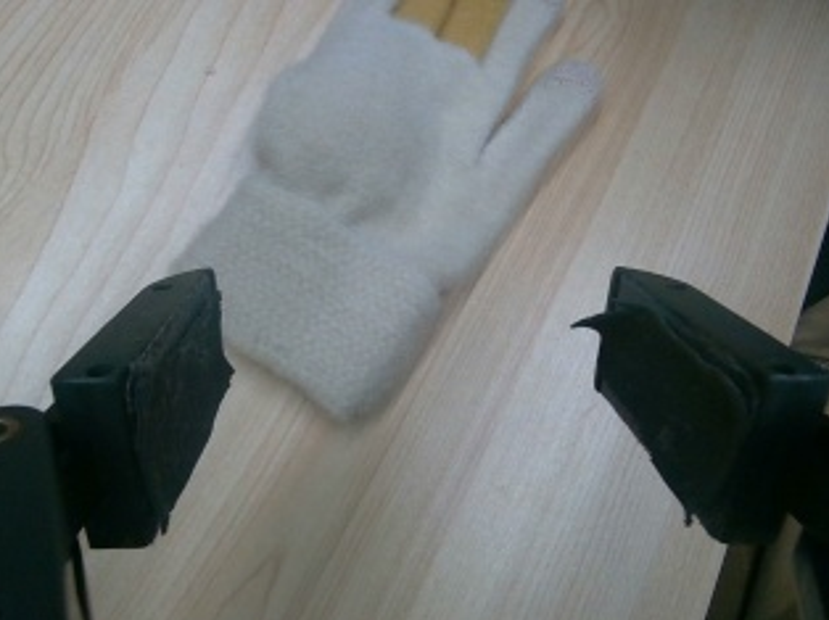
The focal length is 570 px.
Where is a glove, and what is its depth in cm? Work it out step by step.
Location: (381, 196)
Edge pixels: (273, 87), (495, 244)
Span in the image = sqrt((495 - 273)^2 + (244 - 87)^2) = 272 px
Actual span ≈ 9.1 cm
Distance from the camera = focal length * actual span / span in the image = 570 * 9.1 / 272 = 19.1 cm
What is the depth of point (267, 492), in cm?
17.1
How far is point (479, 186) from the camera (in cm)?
20.5
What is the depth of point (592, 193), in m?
0.211
